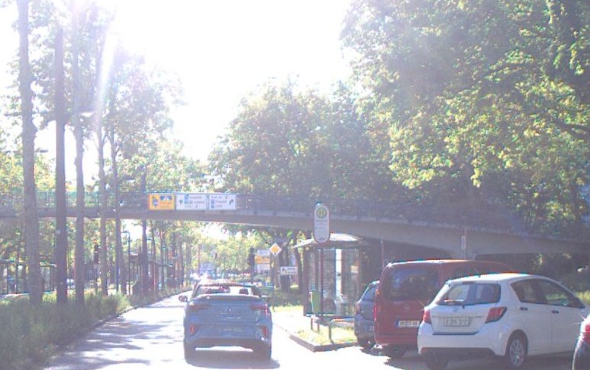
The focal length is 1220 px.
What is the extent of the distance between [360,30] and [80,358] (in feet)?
70.5

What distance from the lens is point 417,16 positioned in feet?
134

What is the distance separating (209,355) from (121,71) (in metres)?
31.3

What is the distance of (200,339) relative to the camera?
23.4 meters

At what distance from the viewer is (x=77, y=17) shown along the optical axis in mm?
43284

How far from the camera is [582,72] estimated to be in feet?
78.4

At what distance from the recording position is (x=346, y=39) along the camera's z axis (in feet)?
138

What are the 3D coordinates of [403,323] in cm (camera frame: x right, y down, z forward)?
(206, 250, 2338)

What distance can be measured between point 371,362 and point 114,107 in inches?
1275

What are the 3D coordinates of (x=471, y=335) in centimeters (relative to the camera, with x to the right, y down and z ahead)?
(282, 231, 1983)

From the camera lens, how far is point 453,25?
121ft

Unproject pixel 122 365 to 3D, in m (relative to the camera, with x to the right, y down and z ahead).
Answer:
(-3.11, 3.08, 21.77)

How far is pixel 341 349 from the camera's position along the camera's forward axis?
88.8 ft

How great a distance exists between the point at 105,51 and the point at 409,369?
37.5m

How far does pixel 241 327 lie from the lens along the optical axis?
77.0 ft

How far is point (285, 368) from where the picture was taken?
2159cm
